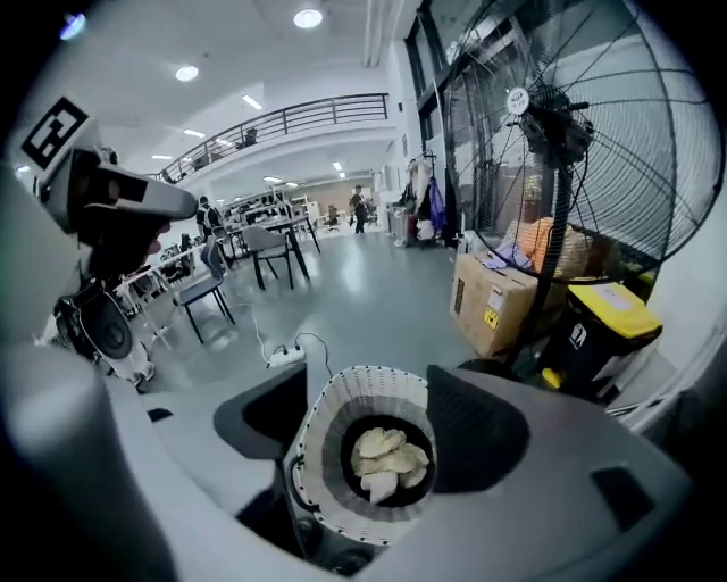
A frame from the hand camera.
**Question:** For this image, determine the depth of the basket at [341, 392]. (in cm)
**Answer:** Roughly 46.0 centimetres from the viewpoint.

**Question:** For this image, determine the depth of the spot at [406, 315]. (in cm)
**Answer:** Roughly 129.1 centimetres from the viewpoint.

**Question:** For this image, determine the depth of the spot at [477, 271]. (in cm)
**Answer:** Roughly 80.9 centimetres from the viewpoint.

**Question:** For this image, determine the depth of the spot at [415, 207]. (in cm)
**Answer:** Roughly 308.0 centimetres from the viewpoint.

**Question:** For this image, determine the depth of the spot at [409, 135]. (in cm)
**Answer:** Roughly 261.2 centimetres from the viewpoint.

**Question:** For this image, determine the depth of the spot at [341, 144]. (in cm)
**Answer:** Roughly 356.6 centimetres from the viewpoint.

